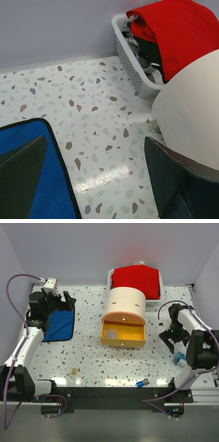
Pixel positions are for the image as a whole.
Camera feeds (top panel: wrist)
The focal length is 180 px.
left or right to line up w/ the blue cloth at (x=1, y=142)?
Left
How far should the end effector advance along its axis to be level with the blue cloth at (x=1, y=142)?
0.120 m
